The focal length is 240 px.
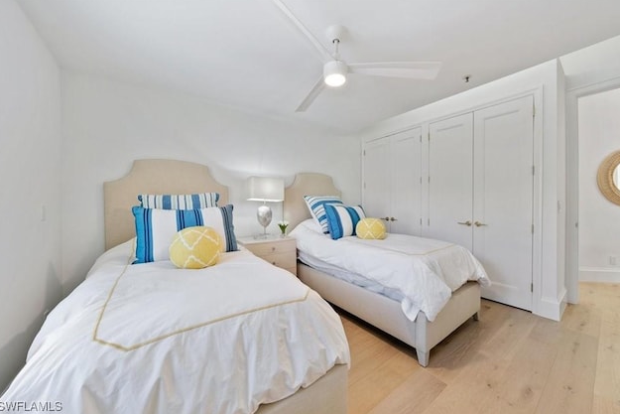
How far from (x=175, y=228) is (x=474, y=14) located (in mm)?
2399

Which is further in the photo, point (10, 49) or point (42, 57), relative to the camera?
point (42, 57)

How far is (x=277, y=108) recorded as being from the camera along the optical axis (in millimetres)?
2872

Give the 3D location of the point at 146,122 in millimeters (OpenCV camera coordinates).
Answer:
(-1607, -830, 2319)

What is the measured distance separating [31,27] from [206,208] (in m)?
1.53

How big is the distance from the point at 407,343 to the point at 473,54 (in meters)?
2.31

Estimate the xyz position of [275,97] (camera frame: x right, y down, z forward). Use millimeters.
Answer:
(-379, -1198, 2581)

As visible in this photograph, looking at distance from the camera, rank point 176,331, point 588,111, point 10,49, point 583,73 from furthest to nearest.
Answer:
point 588,111 → point 583,73 → point 10,49 → point 176,331

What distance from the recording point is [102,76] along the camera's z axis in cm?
212

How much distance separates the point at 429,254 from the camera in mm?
1805

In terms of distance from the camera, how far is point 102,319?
2.65 ft

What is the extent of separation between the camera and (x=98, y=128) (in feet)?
6.95

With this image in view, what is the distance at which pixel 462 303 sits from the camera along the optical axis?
191cm

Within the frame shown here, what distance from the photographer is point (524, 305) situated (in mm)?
2350

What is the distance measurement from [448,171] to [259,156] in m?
2.36

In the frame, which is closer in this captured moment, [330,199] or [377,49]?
[377,49]

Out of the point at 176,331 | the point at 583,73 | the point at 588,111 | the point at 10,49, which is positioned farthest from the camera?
the point at 588,111

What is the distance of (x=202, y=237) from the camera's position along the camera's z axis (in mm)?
1456

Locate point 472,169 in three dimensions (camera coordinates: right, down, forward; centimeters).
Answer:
(186, -43, 269)

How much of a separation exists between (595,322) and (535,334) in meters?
0.70

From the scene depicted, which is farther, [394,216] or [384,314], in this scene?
[394,216]

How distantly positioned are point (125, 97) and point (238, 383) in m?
2.64

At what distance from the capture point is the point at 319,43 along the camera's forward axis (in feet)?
5.19
